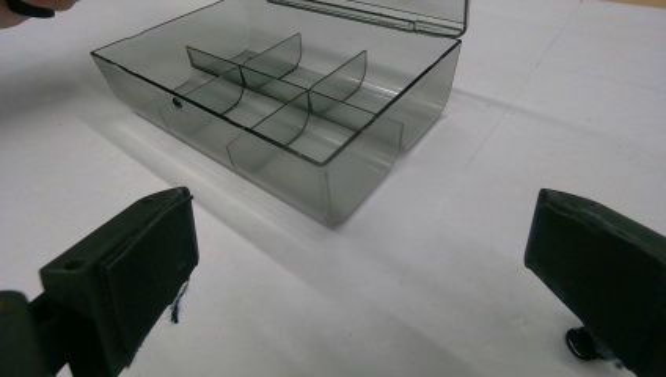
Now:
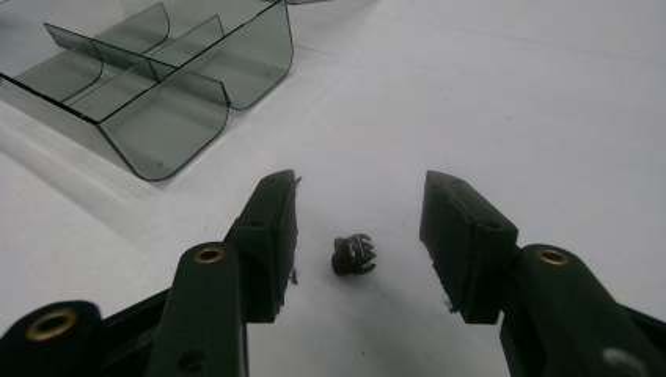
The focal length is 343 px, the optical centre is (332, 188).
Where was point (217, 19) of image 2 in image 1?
[364, 55]
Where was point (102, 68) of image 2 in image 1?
[242, 93]
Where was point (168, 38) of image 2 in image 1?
[300, 68]
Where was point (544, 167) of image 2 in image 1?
out of view
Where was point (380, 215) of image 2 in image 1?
hidden
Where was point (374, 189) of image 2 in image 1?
hidden
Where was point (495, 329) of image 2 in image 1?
out of view
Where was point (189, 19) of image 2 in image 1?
[326, 51]
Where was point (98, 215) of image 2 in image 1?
[273, 256]
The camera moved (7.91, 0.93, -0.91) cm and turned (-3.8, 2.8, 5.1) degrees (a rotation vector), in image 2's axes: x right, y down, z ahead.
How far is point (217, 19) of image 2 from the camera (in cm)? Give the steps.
Match in image 1: (364, 55)
Lens distortion: small
With the camera's turn undone = (364, 55) rotated by (3.8, -2.8, -5.1) degrees = (335, 27)
Parallax in x = 335 - 217 = 118 px
Pixels from centre = 335 - 332 = 3 px
Depth = (focal length * move right - pixels from centre * move ahead) / parallax = (343 * 7.91 - 3 * (-0.91)) / 118 = (2713.13 - (-2.73)) / 118 = 2715.86 / 118 = 23.0 cm
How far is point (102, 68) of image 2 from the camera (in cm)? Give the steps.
Match in image 1: (242, 93)
Lens distortion: small
With the camera's turn undone = (242, 93) rotated by (3.8, -2.8, -5.1) degrees = (212, 76)
Parallax in x = 212 - 102 = 110 px
Pixels from centre = 212 - 332 = -120 px
Depth = (focal length * move right - pixels from centre * move ahead) / parallax = (343 * 7.91 - (-120) * (-0.91)) / 110 = (2713.13 - 109.2) / 110 = 2603.93 / 110 = 23.7 cm
